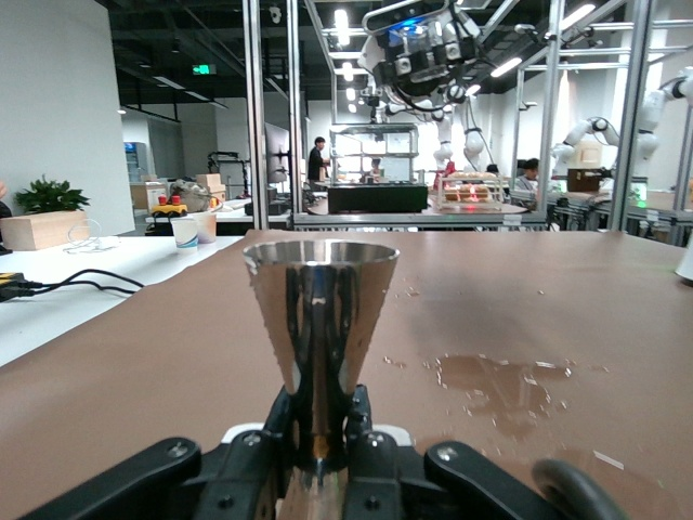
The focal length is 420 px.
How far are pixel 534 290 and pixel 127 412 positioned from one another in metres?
0.62

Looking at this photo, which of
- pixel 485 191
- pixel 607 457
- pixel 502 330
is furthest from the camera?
pixel 485 191

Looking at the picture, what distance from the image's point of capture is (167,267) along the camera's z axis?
0.95m

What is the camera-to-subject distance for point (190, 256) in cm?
105.0

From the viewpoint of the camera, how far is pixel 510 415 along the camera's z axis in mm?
346

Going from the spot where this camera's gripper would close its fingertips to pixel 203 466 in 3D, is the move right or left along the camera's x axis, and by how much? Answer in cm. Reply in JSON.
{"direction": "left", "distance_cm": 3.0}

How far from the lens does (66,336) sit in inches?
20.65

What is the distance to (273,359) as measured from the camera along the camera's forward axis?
455mm

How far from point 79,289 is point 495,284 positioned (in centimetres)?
75.7

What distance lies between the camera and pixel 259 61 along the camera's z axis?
128.8 centimetres

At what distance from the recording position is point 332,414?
0.12 m

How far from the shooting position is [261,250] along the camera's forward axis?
0.12 metres

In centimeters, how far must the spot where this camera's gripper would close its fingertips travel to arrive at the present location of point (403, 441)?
3.3

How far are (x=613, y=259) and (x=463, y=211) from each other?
3.589 ft

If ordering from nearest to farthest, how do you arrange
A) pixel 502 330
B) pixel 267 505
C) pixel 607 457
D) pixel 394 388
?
pixel 267 505 → pixel 607 457 → pixel 394 388 → pixel 502 330

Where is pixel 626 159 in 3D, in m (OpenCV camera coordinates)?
(0.859, -0.325, 1.291)

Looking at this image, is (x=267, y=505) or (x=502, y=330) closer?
(x=267, y=505)

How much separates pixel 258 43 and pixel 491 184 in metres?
1.47

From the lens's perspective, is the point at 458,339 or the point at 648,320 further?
the point at 648,320

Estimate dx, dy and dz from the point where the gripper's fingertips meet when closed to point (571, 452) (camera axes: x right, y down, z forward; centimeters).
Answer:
(17.0, 7.3, 13.5)

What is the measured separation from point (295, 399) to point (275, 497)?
0.03 metres

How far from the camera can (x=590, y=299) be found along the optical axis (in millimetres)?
654

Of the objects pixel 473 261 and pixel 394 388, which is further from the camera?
pixel 473 261

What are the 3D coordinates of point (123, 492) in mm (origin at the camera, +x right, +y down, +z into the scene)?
(-51, 52, 95)

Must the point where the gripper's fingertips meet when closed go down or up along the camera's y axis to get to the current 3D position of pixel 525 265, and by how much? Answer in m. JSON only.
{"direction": "up", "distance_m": 0.059}

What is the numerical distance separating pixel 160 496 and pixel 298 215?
1869 millimetres

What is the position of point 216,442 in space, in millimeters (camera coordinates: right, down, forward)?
(-101, 134, 314)
